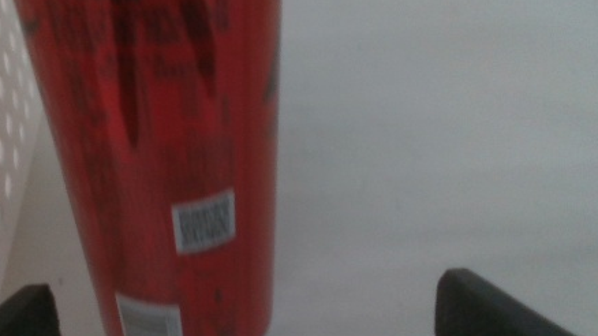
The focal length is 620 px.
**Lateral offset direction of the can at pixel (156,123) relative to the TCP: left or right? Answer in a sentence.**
The can at pixel (156,123) is positioned to the gripper's left.

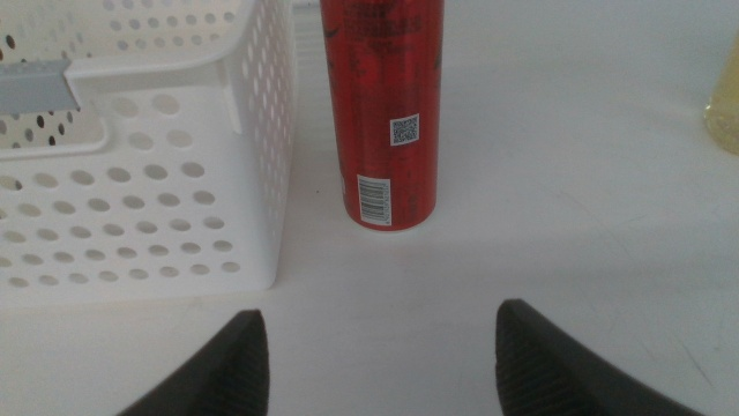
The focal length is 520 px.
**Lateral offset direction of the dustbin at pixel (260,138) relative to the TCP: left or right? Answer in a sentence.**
The dustbin at pixel (260,138) is positioned to the gripper's left.

